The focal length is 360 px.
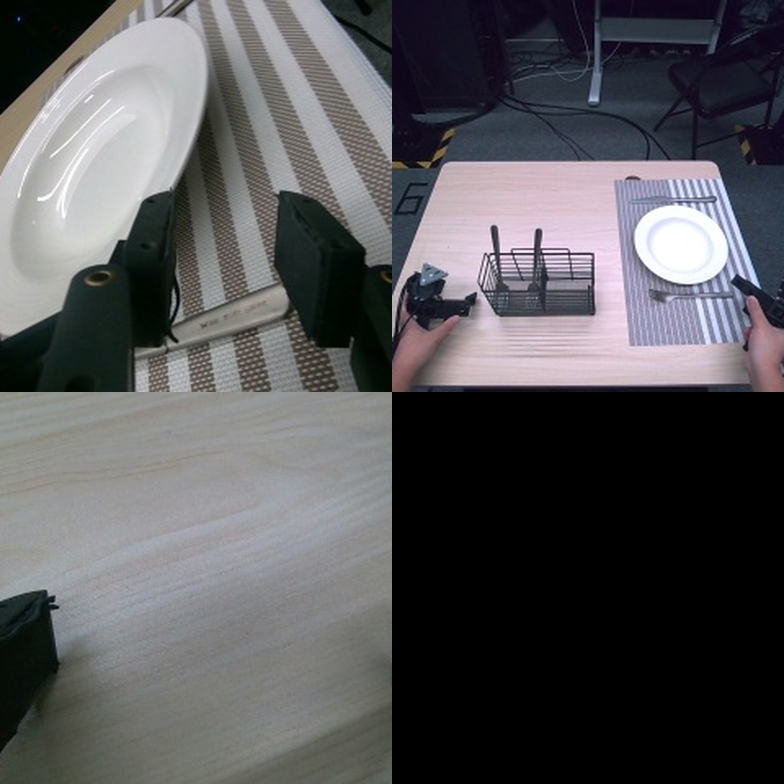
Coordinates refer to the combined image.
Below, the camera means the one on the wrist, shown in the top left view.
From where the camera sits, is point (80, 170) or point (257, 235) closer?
point (257, 235)

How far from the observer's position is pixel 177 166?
0.15 m

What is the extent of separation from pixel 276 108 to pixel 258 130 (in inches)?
0.56

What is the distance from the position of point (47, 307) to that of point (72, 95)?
17.7 cm

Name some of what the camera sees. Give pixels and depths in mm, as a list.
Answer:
- plate (95, 164): 268 mm
- fork handle (234, 314): 138 mm

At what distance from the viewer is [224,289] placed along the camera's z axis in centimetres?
15.2

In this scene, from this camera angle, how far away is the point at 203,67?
17.1cm

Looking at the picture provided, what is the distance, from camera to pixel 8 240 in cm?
24.5

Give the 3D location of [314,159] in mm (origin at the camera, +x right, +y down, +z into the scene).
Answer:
(51, -16, 154)

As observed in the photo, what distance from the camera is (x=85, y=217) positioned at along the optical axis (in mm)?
244

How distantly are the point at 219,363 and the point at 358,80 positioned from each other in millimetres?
134

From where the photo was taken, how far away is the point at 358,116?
0.15 meters

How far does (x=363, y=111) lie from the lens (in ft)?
0.49

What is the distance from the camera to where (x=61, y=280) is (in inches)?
7.72

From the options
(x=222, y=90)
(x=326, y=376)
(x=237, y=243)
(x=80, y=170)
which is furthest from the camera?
(x=80, y=170)

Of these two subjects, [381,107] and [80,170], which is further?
[80,170]

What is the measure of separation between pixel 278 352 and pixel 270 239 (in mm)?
44

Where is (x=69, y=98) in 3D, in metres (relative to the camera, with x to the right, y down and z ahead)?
(-0.103, -0.079, 0.288)
